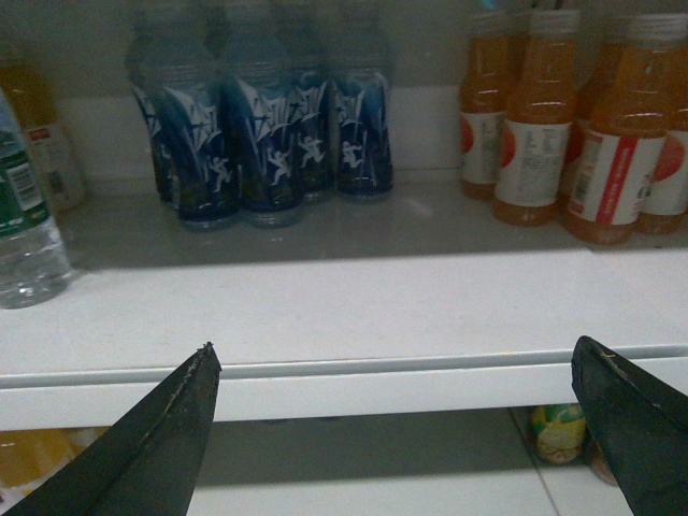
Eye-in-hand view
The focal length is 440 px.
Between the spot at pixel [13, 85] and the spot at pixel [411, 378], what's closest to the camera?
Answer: the spot at pixel [411, 378]
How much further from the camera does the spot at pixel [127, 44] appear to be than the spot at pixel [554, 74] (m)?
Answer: 0.083 meters
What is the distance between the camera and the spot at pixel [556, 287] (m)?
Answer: 0.356 meters
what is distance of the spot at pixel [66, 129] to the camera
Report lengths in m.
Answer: 0.504 meters
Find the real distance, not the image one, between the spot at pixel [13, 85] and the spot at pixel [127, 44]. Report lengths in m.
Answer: 0.118 meters
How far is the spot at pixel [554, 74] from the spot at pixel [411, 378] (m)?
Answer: 0.301 meters
